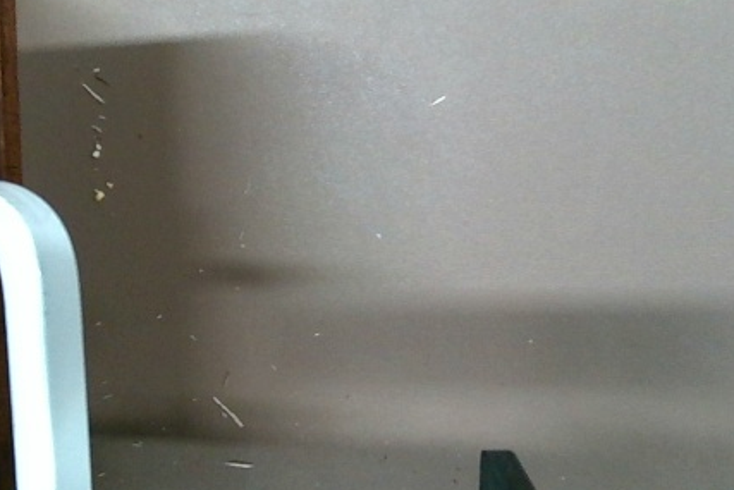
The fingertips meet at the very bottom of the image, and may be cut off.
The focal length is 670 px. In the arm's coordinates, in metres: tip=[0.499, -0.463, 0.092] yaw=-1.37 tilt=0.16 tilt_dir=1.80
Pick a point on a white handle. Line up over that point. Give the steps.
White handle: pixel (28, 241)
Spot straight below the gripper: (346, 350)
Gap right in the image ≈ -0.030 m
Gap up in the image ≈ 0.064 m
Image right, in the arm's axes = (cos(yaw), sin(yaw)) = (cos(-1.37), sin(-1.37)) = (0.199, -0.980)
Image up, in the arm's axes = (-sin(yaw), cos(yaw)) = (0.980, 0.199)
Move = gap right · image right + gap up · image up = -0.030 · (0.199, -0.980) + 0.064 · (0.980, 0.199) = (0.057, 0.042) m
Goal = tip + move = (0.499, -0.463) + (0.057, 0.042) = (0.556, -0.421) m
Distance to move = √(0.057² + 0.042²) = 0.071 m
Lined up already (within 0.02 m)? 0.071 ≥ 0.02, so no
